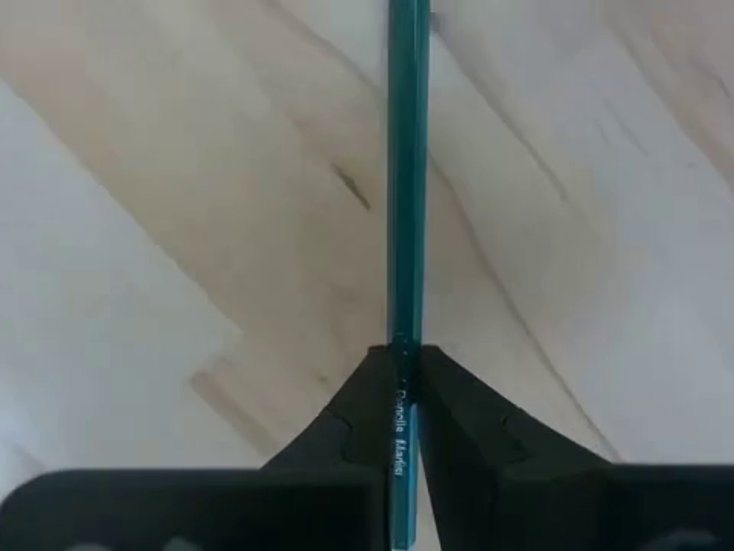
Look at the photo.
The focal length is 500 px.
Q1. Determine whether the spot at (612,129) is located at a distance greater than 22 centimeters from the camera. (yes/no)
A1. no

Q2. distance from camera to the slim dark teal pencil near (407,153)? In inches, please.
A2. 4.4 inches

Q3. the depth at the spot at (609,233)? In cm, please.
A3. 11.6 centimeters

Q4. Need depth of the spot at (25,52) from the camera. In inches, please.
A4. 4.3 inches

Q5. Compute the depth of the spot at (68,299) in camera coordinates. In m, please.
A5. 0.123 meters

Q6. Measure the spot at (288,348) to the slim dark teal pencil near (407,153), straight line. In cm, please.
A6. 5.6 centimeters

